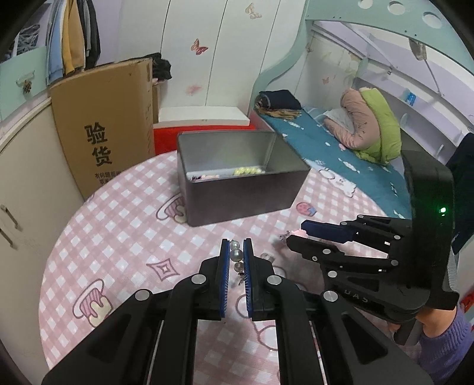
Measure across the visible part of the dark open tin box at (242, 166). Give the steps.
Real size ≈ 11.7 cm
Edges: (235, 130), (252, 216)
Size in the image = √((252 − 235)² + (216 − 130)²) = 88 px
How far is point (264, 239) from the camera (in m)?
0.21
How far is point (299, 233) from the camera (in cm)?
20.1
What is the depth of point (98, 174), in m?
0.72
